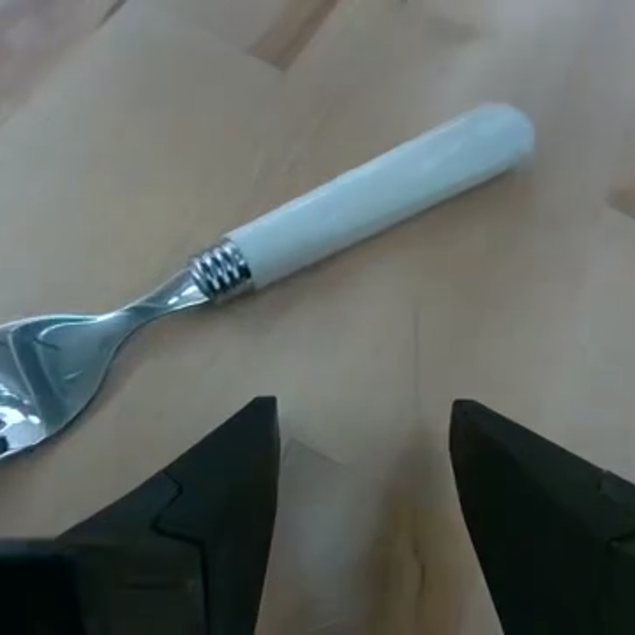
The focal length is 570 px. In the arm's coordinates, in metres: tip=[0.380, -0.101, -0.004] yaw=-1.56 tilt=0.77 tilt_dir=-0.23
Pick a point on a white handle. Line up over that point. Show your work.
White handle: pixel (475, 147)
Going straight down, the gripper lands at: (357, 428)
Error right in the picture: about 0.029 m
Error up in the picture: about 0.066 m
Picture right, in the arm's axes = (cos(yaw), sin(yaw)) = (cos(-1.56), sin(-1.56)) = (0.011, -1.000)
Picture up, in the arm's axes = (-sin(yaw), cos(yaw)) = (1.000, 0.011)
Move = error right * picture right + error up * picture up = 0.029 * (0.011, -1.000) + 0.066 * (1.000, 0.011) = (0.066, -0.028) m
Target = tip + move = (0.380, -0.101) + (0.066, -0.028) = (0.446, -0.129) m
Length of the move = sqrt(0.066^2 + (-0.028)^2) = 0.072 m
Lined up already (within 0.02 m)? 0.072 >= 0.02, so no
